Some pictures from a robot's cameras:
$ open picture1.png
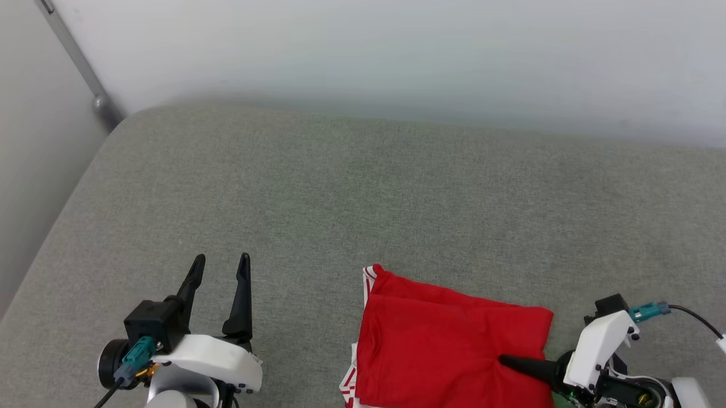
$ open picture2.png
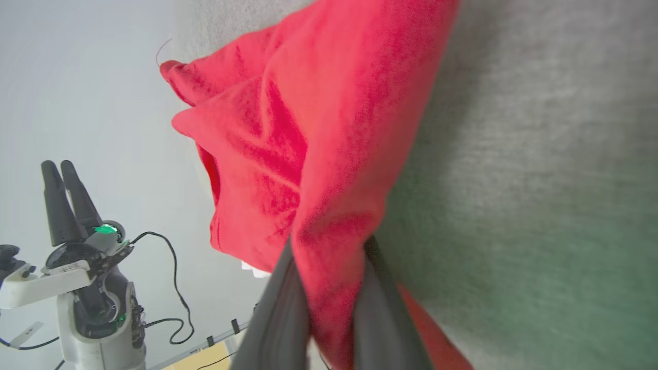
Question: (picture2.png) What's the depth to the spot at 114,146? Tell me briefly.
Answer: Roughly 0.652 m.

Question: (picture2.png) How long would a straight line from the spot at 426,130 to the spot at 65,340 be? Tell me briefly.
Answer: Roughly 0.399 m.

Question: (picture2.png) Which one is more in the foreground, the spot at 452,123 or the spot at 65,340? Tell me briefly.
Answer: The spot at 452,123 sits closer.

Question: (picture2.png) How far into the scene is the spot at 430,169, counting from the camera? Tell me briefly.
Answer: Somewhere near 0.087 m.

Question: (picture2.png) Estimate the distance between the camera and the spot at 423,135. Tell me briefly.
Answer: It's 0.086 m away.

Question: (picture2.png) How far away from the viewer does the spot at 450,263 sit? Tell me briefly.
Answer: I'd estimate 0.092 m.

